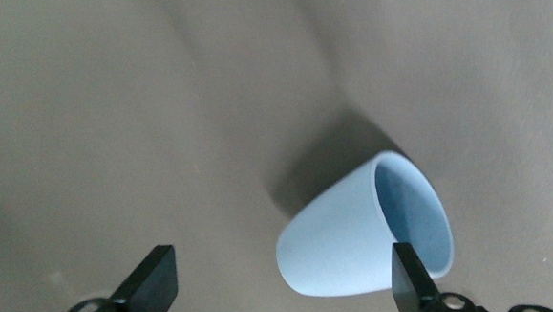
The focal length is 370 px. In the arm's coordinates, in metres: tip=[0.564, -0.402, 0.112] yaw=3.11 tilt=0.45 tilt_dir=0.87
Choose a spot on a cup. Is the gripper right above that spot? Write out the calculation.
Cup: at (355, 230)
Where the gripper would land: (339, 149)
Gap right in the picture ≈ 0.023 m
Gap up in the picture ≈ -0.015 m
Picture right, in the arm's axes = (cos(yaw), sin(yaw)) = (cos(3.11), sin(3.11)) = (-1.000, 0.032)
Picture up, in the arm's axes = (-sin(yaw), cos(yaw)) = (-0.032, -1.000)
Move = gap right × picture right + gap up × picture up = 0.023 × (-1.000, 0.032) + (-0.015) × (-0.032, -1.000) = (-0.023, 0.016) m
Goal = tip + move = (0.564, -0.402) + (-0.023, 0.016) = (0.541, -0.386) m
Distance to move = √((-0.023)² + 0.016²) = 0.028 m
Lined up (within 0.02 m)? 0.028 ≥ 0.02, so no
